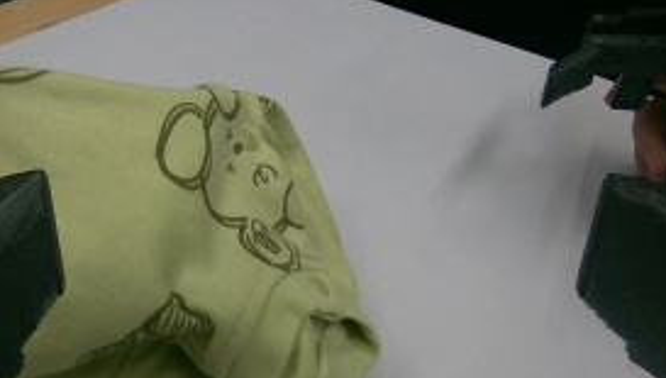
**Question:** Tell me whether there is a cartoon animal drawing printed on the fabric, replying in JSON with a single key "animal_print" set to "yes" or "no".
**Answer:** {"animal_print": "yes"}

**Question:** How far is the surface at x=81, y=91 from where the picture was taken in inches?
**Answer:** 6.7

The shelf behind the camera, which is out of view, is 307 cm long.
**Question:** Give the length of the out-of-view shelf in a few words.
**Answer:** 307 cm

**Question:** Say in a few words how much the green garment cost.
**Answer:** Can't tell from the photo

**Question:** What depth would a depth sensor at the camera report for the cloth located at x=167, y=198 in inches?
**Answer:** 6.5

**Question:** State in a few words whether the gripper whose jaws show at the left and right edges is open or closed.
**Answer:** It is open

